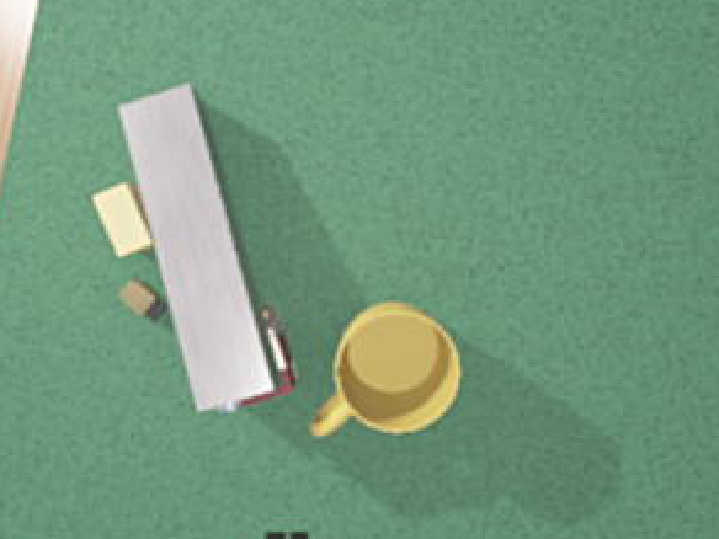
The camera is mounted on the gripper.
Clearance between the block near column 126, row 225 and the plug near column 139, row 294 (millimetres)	19
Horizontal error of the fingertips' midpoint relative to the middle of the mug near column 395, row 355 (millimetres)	42
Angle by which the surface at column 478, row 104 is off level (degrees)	0
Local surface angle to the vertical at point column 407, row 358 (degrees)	90
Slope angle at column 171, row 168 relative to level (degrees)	13
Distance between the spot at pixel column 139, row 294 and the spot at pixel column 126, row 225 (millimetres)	54
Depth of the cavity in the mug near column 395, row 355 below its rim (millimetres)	62
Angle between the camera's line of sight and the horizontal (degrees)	84
